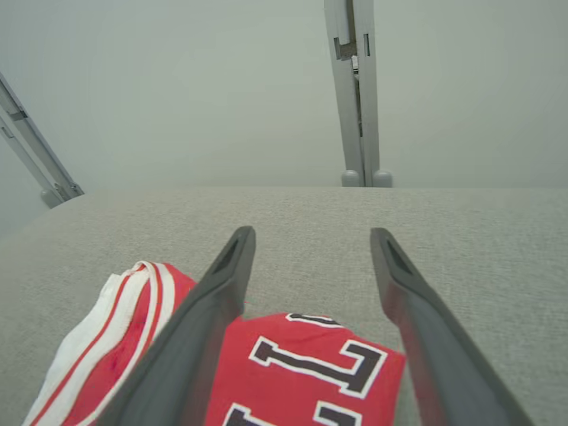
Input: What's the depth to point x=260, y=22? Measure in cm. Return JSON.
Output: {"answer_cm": 52.7}
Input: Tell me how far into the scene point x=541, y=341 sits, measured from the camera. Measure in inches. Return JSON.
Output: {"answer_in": 6.2}
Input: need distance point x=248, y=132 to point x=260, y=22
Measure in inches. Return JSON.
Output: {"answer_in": 8.8}
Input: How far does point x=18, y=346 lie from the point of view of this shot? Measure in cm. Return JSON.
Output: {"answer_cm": 26.6}
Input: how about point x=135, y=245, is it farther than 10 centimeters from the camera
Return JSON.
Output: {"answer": true}
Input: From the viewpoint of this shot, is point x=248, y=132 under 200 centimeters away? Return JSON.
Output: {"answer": true}
